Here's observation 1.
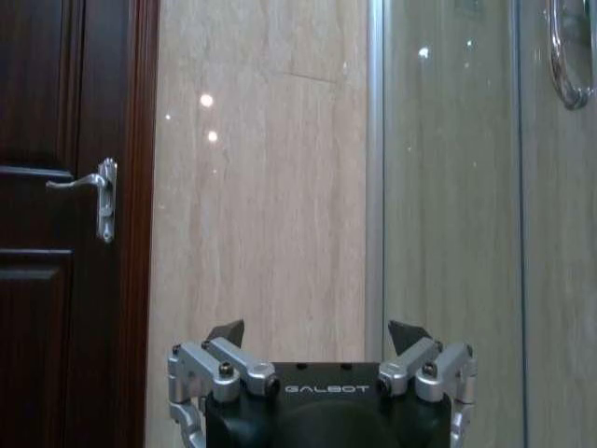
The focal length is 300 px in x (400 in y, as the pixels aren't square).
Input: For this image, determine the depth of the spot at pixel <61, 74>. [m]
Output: 0.724
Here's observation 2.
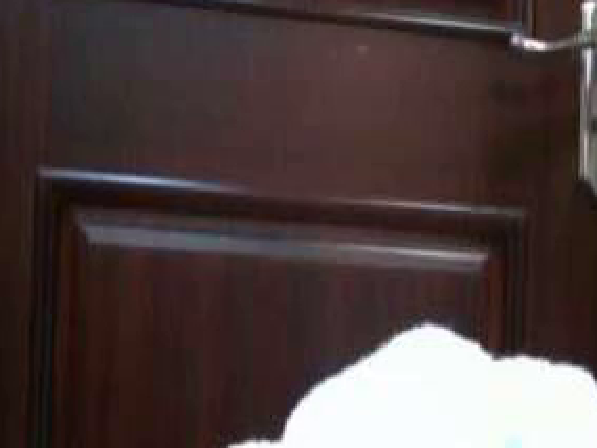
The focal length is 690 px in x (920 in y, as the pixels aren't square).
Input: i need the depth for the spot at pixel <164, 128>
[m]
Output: 0.662
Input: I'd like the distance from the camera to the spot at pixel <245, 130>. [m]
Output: 0.660
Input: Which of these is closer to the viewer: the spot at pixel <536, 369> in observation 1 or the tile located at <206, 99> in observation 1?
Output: spot at pixel <536, 369> in observation 1
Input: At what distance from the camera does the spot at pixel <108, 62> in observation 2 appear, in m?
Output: 0.668
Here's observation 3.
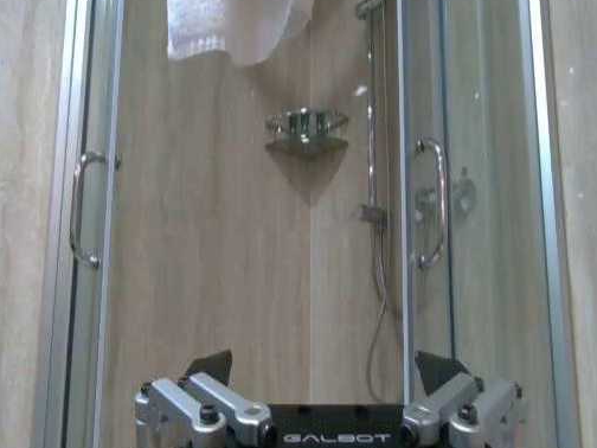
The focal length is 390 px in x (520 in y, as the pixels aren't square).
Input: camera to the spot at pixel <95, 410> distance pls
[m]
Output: 0.607
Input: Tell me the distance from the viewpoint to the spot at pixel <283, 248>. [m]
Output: 1.500
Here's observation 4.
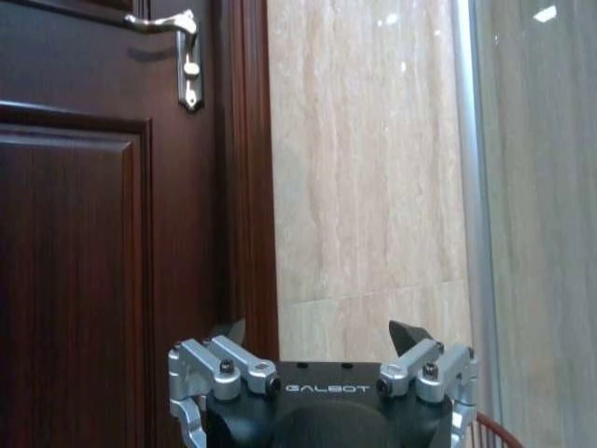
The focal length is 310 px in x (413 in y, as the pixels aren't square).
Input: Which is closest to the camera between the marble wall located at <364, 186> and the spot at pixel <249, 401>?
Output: spot at pixel <249, 401>
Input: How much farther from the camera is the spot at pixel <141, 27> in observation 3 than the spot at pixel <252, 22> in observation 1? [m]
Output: 0.522
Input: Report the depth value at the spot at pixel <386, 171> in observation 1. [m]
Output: 0.770
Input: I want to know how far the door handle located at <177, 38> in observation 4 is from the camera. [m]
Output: 0.591
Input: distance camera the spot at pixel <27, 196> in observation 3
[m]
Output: 1.040
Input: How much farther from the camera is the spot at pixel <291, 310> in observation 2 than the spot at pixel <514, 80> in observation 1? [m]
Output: 0.204
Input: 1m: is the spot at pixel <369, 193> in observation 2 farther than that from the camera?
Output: no
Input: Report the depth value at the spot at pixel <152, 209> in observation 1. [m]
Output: 0.653
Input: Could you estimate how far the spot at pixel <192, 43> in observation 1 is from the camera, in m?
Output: 0.707
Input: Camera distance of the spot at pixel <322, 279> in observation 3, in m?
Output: 1.488
